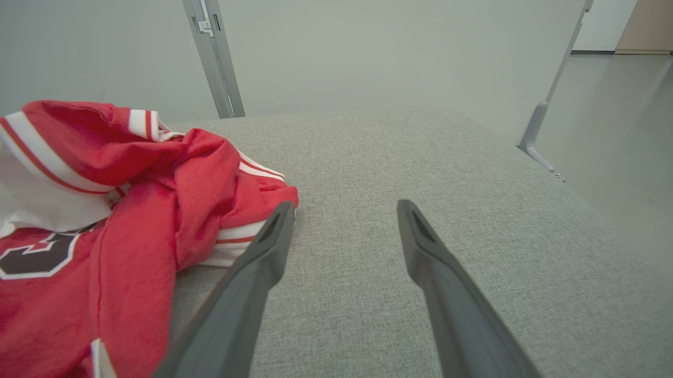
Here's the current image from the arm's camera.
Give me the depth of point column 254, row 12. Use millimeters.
About 610 millimeters.
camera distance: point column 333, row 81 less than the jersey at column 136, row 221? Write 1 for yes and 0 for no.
0
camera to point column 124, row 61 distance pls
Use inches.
Estimated at 24.5 inches.
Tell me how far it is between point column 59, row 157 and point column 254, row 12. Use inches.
Looks like 24.3 inches.
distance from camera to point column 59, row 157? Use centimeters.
The camera is 14.5 centimeters from point column 59, row 157.
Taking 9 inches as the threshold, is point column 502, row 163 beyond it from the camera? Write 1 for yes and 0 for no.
1
